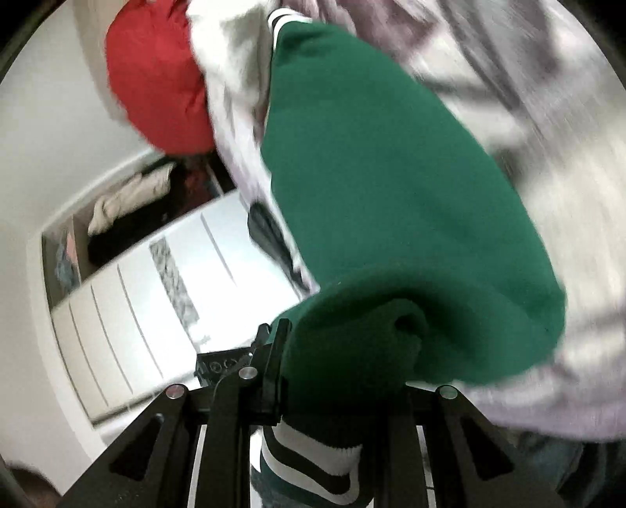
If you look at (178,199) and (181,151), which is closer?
(181,151)

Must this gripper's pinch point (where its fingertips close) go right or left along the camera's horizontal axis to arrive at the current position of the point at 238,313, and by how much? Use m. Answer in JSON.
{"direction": "left", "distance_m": 0.503}

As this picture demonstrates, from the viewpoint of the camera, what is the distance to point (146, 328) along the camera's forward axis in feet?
4.192

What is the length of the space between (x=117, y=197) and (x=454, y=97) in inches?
85.81

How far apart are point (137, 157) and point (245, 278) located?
1.473 m

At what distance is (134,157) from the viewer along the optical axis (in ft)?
4.886

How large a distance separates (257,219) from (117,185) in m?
1.702

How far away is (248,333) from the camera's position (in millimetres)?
1437

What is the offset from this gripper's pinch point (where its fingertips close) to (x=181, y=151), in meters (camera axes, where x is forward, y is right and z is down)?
(1.000, -0.788, -0.680)

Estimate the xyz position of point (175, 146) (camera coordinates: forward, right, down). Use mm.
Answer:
(1082, -807, -658)

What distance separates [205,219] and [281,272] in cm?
62.7

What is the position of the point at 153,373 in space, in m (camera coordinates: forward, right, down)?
(1.225, -1.104, 0.733)

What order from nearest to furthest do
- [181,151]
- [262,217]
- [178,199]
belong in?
[262,217] → [181,151] → [178,199]

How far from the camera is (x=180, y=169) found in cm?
168.2

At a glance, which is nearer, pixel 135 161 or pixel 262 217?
pixel 262 217

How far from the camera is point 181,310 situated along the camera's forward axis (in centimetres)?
136.0

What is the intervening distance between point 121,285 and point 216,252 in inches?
30.85

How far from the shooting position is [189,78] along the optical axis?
64.4 cm

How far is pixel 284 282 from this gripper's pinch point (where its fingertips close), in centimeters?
139.3

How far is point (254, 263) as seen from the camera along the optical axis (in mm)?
1501

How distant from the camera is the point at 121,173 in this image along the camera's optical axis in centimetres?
146.7

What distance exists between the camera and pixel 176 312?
135.0cm

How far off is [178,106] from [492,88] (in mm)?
1155

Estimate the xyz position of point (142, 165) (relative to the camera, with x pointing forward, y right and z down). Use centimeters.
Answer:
(155.3, -150.3, -83.1)

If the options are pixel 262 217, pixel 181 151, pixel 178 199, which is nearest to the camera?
pixel 262 217

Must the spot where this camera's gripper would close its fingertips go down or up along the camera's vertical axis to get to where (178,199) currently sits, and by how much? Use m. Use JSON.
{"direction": "up", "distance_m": 0.537}
